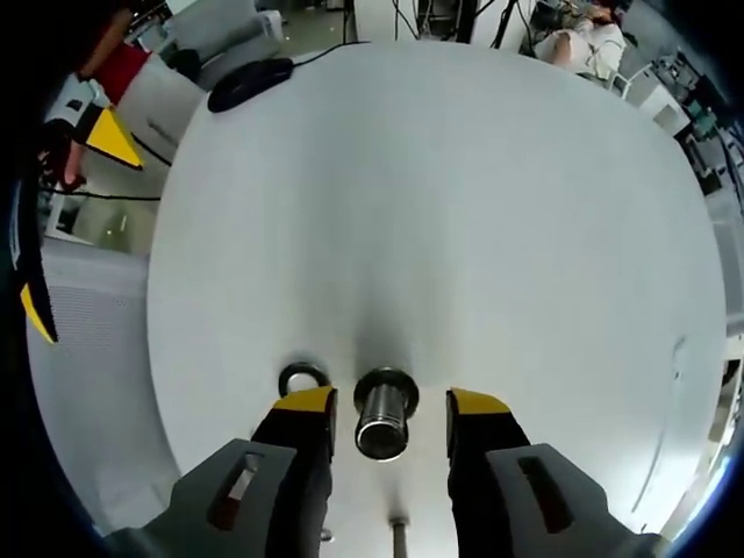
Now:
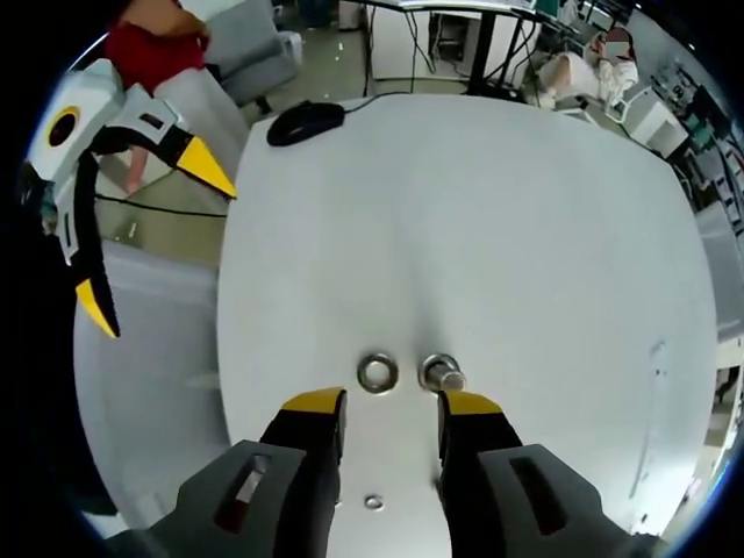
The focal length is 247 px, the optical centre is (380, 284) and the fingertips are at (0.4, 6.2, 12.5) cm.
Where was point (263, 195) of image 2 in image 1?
[198, 171]
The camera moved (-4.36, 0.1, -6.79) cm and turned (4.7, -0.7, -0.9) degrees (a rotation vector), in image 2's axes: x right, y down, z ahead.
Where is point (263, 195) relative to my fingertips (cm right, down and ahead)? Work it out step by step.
In image 1: (198, 171)
Lens distortion: too large to triangulate
Depth ≈ 25.9 cm
Right of the camera ≈ -14.0 cm
Down from the camera ≈ -10.7 cm
Offset = (right, down, depth) - fingertips = (-14.0, -10.7, 25.9) - (0.4, 6.2, 12.5) = (-14.4, -16.9, 13.4) cm
Between the fingers? no
